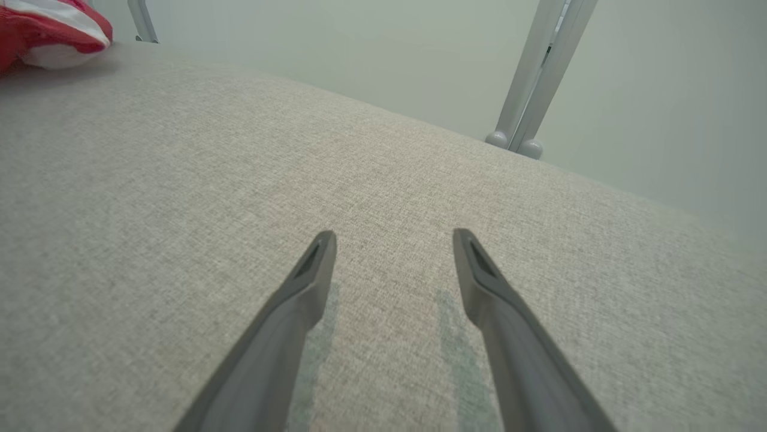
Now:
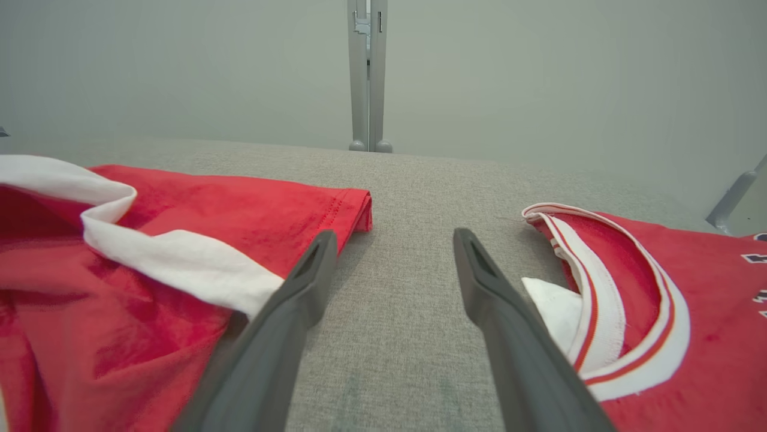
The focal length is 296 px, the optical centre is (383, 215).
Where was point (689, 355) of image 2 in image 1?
out of view
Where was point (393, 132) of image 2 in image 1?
[550, 135]
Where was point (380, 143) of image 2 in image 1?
[528, 142]
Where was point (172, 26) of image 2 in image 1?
out of view
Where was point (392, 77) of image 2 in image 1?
[584, 56]
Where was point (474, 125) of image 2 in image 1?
[680, 153]
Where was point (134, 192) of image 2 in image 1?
moved
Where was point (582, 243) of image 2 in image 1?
out of view
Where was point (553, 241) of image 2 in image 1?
out of view
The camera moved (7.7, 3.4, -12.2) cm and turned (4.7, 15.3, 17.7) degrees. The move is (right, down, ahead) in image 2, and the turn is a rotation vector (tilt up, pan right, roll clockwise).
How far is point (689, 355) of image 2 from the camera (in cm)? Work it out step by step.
In image 1: out of view, so can't triangulate
Depth ≈ 13.8 cm
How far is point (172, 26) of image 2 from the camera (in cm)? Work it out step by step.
In image 1: out of view, so can't triangulate
Depth ≈ 58.4 cm
